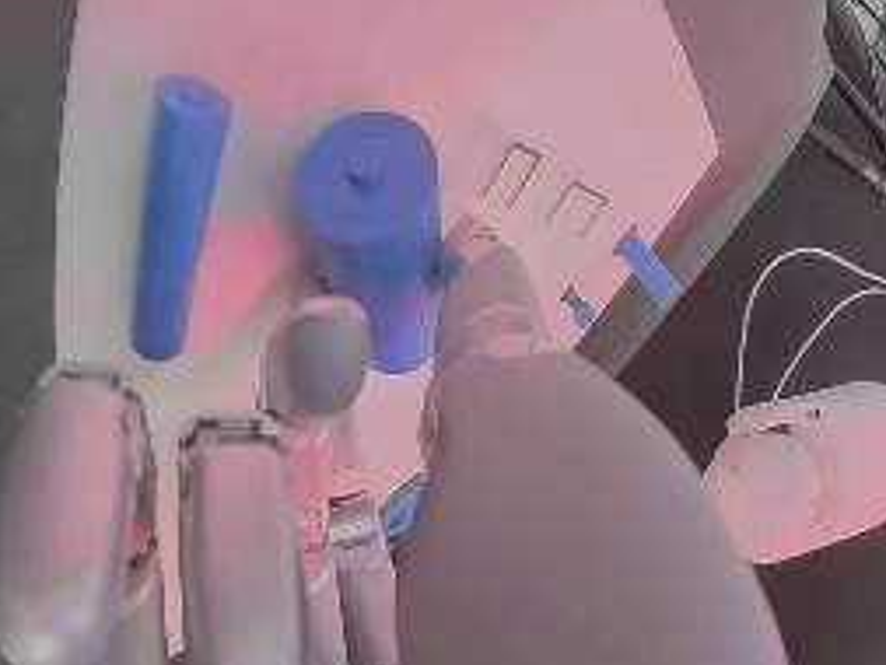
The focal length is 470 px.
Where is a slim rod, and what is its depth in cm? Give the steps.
Pixel: (180, 215)
Endpoints: (162, 360), (195, 82)
Size in pixels = sqrt((195 - 162)^2 + (360 - 82)^2) = 280 px
Real size: about 4.9 cm
Depth = focal length * real size / size in pixels = 470 * 4.9 / 280 = 8.2 cm
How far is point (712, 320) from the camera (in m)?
0.663
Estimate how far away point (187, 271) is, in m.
0.088
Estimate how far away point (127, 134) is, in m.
0.073
